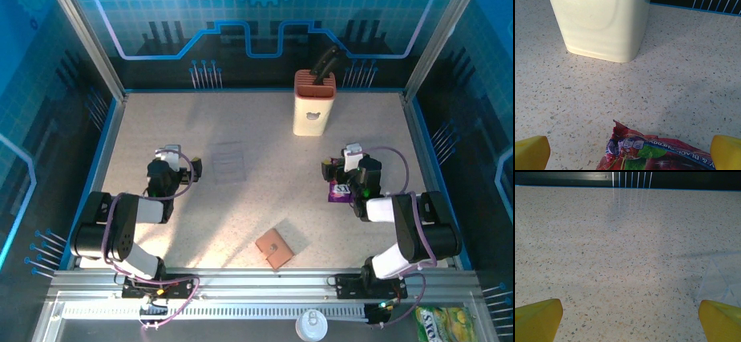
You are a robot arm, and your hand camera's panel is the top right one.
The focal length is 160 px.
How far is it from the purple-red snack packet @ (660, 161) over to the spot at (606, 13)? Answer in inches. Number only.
6.3

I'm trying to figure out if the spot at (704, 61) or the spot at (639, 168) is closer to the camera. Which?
spot at (639, 168)

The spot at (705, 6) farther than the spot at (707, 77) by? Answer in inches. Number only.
6.4

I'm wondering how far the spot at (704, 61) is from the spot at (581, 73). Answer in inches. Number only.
7.5

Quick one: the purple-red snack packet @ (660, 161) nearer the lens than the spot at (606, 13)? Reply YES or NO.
YES

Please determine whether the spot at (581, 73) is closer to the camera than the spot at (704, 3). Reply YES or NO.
YES

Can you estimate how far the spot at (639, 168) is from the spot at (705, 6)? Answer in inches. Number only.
16.5

